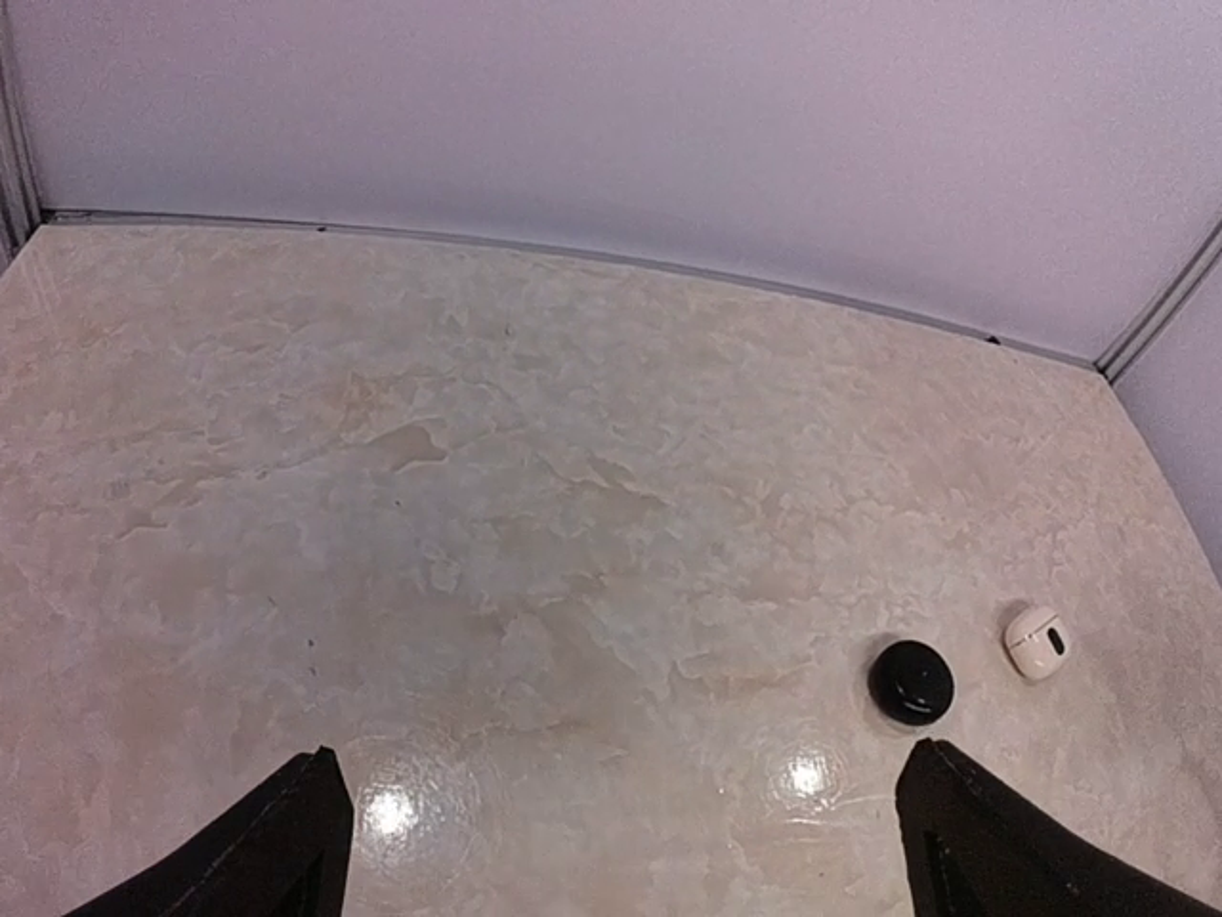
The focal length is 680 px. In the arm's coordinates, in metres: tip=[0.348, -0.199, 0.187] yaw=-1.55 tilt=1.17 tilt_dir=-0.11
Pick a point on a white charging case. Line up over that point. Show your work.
White charging case: at (1037, 639)
Going straight down, the gripper lands at: (486, 875)
Offset right in the picture ~ 0.320 m
Offset up in the picture ~ 0.115 m
Picture right, in the arm's axes = (cos(yaw), sin(yaw)) = (cos(-1.55), sin(-1.55)) = (0.021, -1.000)
Picture up, in the arm's axes = (-sin(yaw), cos(yaw)) = (1.000, 0.021)
Move = offset right * picture right + offset up * picture up = 0.320 * (0.021, -1.000) + 0.115 * (1.000, 0.021) = (0.122, -0.318) m
Target = tip + move = (0.348, -0.199) + (0.122, -0.318) = (0.470, -0.517) m
Distance to move = sqrt(0.122**2 + (-0.318)**2) = 0.341 m
Lined up already (within 0.02 m)? 0.341 >= 0.02, so no
